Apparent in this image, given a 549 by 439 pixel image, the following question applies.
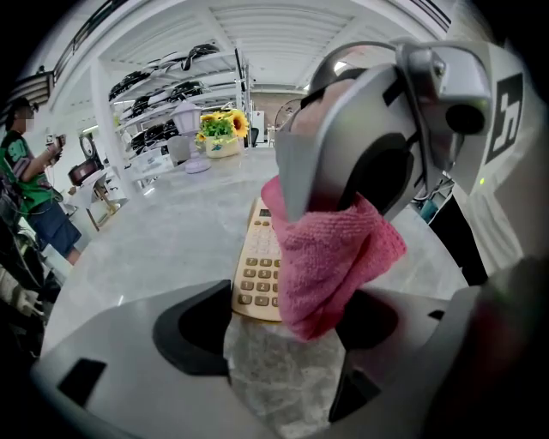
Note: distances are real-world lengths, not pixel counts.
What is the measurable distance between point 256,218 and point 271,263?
0.209ft

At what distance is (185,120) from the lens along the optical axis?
0.230 m

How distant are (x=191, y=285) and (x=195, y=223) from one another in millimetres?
93

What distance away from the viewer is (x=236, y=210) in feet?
0.635

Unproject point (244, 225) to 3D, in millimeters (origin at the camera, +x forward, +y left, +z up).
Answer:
(170, 43, -9)

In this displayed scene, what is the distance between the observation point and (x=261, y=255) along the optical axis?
0.381 ft

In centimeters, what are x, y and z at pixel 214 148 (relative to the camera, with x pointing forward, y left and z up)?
(38.0, 21.2, 23.4)

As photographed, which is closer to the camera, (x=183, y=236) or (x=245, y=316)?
(x=245, y=316)

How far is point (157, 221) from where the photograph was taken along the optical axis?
0.169m

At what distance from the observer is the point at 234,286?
9.3 centimetres

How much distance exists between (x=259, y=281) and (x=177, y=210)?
19.4 centimetres

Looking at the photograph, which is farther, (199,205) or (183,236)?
(199,205)

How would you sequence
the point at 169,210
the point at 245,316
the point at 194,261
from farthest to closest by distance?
the point at 169,210 > the point at 194,261 > the point at 245,316

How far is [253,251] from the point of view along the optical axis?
0.387 feet

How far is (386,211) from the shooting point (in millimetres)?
87

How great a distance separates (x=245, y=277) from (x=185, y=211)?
0.167 m

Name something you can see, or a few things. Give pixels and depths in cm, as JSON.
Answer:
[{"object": "beige calculator", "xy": [256, 269], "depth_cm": 10.5}]

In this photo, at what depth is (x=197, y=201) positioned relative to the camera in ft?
0.689
